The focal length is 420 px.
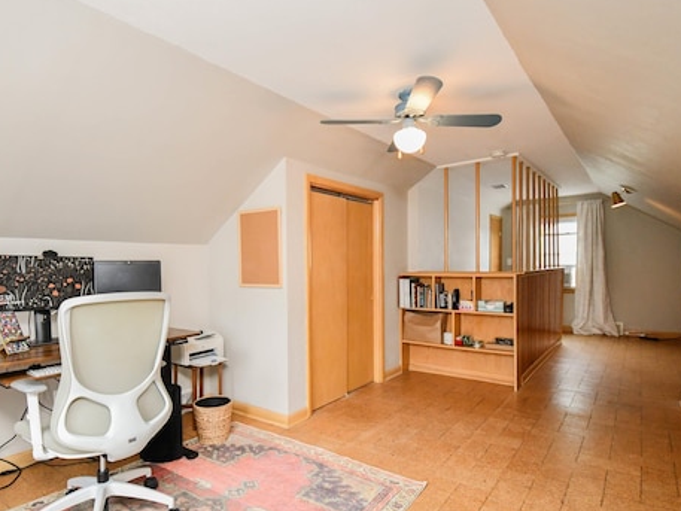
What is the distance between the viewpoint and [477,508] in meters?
2.19

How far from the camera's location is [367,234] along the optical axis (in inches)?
176

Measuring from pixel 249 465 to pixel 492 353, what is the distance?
115 inches

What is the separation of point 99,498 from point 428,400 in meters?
2.87

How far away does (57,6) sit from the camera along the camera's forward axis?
1.70m

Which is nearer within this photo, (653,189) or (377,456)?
(377,456)

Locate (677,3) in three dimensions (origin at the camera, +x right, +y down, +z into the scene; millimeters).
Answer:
(865, -647, 1152)

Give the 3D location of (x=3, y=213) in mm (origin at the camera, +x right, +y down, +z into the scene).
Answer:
(-2040, -250, 2427)

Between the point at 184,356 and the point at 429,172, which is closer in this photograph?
the point at 184,356

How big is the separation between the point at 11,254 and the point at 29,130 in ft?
3.18

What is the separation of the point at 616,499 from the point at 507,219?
670cm

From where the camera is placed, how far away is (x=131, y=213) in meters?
2.99

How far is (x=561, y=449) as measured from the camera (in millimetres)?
2931

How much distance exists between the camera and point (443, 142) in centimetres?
402

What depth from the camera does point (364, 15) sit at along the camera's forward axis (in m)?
1.90

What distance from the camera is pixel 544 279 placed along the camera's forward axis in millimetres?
5697

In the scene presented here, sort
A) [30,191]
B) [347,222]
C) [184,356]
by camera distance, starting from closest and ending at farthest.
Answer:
1. [30,191]
2. [184,356]
3. [347,222]

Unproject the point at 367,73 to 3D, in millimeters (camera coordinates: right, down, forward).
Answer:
(150, -1059, 2496)

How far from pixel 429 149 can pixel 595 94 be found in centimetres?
208

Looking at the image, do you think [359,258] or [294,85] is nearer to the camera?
[294,85]

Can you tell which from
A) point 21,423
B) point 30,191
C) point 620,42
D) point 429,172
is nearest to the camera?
point 620,42

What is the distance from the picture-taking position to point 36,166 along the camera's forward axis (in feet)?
7.49

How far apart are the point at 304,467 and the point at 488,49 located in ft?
8.71
